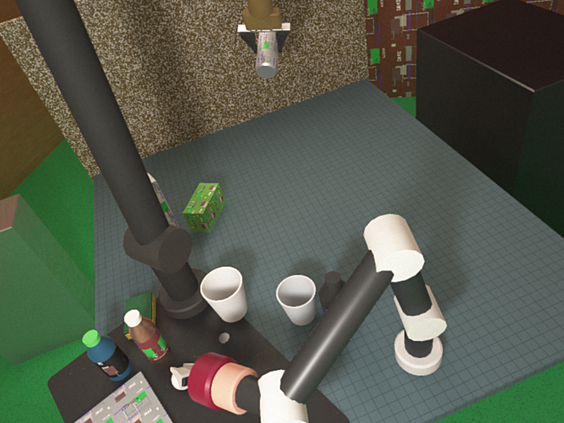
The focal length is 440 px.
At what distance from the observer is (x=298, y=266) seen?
1051 millimetres

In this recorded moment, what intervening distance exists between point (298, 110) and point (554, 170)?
0.907 metres

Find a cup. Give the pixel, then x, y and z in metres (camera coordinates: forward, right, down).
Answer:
(296, 296), at (0.958, 0.032, 0.186)

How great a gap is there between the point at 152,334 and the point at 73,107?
1.508 ft

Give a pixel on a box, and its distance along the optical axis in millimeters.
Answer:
(204, 207), 1165 millimeters

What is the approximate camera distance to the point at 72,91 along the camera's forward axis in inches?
26.12

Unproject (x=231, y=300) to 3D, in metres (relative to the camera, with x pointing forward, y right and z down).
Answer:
(0.904, -0.105, 0.184)

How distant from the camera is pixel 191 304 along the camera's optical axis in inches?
38.76

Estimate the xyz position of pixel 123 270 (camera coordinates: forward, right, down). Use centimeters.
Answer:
(115.9, -42.0, 15.6)

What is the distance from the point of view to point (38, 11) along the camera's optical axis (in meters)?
0.591

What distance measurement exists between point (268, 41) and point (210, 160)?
50.2 cm

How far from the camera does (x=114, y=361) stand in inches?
34.88

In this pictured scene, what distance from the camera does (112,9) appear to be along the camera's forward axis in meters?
1.235

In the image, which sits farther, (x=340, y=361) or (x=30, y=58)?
(x=30, y=58)

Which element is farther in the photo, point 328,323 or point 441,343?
point 441,343

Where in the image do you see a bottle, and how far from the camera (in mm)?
(147, 337), 871 mm

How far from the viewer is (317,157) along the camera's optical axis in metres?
1.348

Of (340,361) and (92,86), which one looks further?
(340,361)

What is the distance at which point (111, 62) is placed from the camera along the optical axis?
1321mm

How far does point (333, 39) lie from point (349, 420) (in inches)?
47.75
